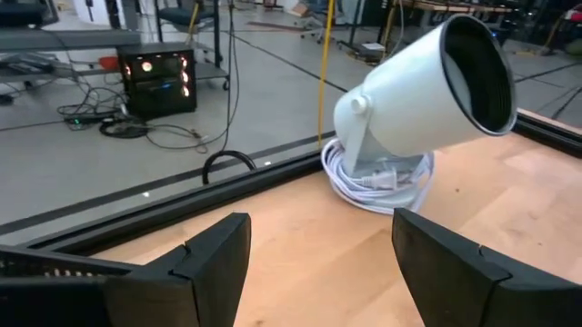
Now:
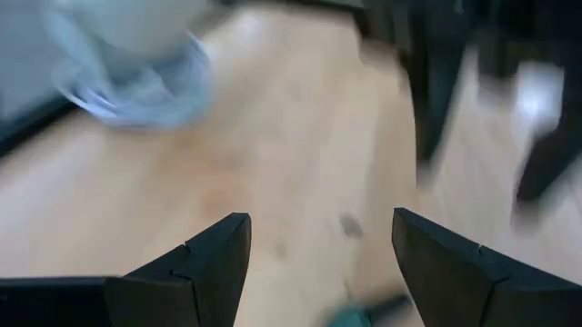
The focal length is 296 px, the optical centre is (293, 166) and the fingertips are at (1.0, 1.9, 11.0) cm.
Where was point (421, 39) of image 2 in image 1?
out of view
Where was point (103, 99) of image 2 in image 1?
[342, 172]
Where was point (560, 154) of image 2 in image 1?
out of view
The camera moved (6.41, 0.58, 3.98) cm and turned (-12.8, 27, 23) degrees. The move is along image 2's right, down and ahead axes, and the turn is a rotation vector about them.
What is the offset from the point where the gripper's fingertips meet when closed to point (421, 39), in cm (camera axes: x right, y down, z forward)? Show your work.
Match in image 1: out of view, so can't triangulate
Estimated depth ≈ 15.0 cm
Right of the camera = (x - centre x) · depth / focal length = (421 - 293) · 15.0 / 296 = 6.5 cm
Down from the camera = (y - centre y) · depth / focal length = (39 - 166) · 15.0 / 296 = -6.4 cm
Offset = (right, down, depth) - fingertips = (6.5, -6.4, 15.0) - (1.0, 1.9, 11.0) = (5.5, -8.3, 4.0) cm
Between the fingers? no
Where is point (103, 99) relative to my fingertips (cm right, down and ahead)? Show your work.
Match in image 1: (342, 172)
Lens distortion: small
With the camera's turn undone = (342, 172) rotated by (12.8, -27, -23) degrees = (186, 113)
Shift in x = 186 - 103 = 83 px
Pixels from centre = 186 - 293 = -107 px
Depth = (focal length · move right - pixels from centre · move ahead) / shift = (296 · 6.41 - (-107) · 3.98) / 83 = (1897.36 - (-425.86)) / 83 = 2323.22 / 83 = 28.0 cm
Right of the camera ≈ -18.2 cm
Down from the camera ≈ -6.4 cm
Offset = (right, down, depth) - fingertips = (-18.2, -6.4, 28.0) - (1.0, 1.9, 11.0) = (-19.2, -8.3, 17.0) cm
Between the fingers? no
